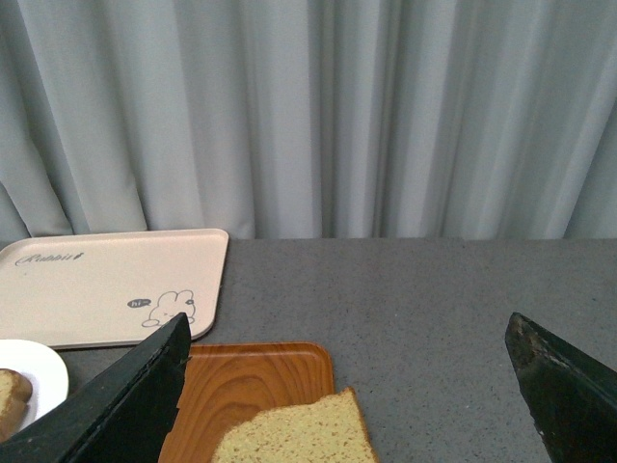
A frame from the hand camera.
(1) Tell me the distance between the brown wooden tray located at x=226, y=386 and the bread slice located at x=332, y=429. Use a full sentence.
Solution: The segment joining the brown wooden tray located at x=226, y=386 and the bread slice located at x=332, y=429 has a length of 5.3 in.
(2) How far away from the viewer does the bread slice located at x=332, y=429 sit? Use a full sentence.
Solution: The camera sees the bread slice located at x=332, y=429 at a depth of 13.5 in.
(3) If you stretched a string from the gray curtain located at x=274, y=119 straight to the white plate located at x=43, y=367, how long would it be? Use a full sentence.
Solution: A string stretched from the gray curtain located at x=274, y=119 to the white plate located at x=43, y=367 would measure 17.3 in.
